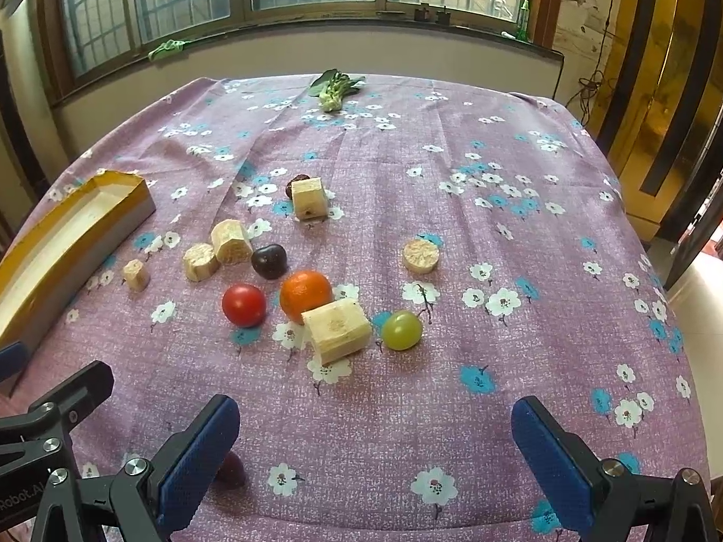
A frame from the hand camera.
To bring the camera into contact with one of the red tomato at (x=245, y=307) or the leafy green vegetable at (x=333, y=86), which needs more travel? The leafy green vegetable.
A point further along the ray from the green grape at (x=403, y=329) past the red tomato at (x=245, y=307) lies on which side of the red tomato at (x=245, y=307), right or left? Left.
Taking error as where the robot ended minus where it should be, in image x increasing rightward: if it should be at the green grape at (x=403, y=329) but ended at the red tomato at (x=245, y=307), is the error negative or positive? Negative.
Cutting a taut straight cable from the camera to each object, which object, the leafy green vegetable at (x=333, y=86) or the red tomato at (x=245, y=307), gets the longer cable? The leafy green vegetable.
Zoomed in at the top of this image and scrolling down, which of the green grape at (x=403, y=329) or the leafy green vegetable at (x=333, y=86) comes into view first? The leafy green vegetable.
